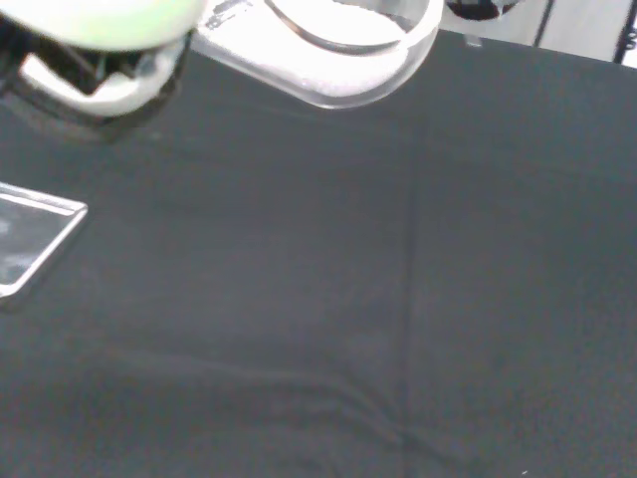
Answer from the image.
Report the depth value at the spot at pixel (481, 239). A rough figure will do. About 48 cm.
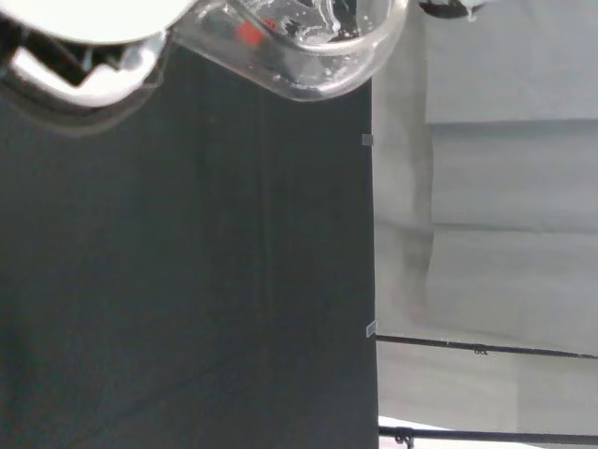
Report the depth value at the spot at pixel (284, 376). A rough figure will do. About 63 cm.
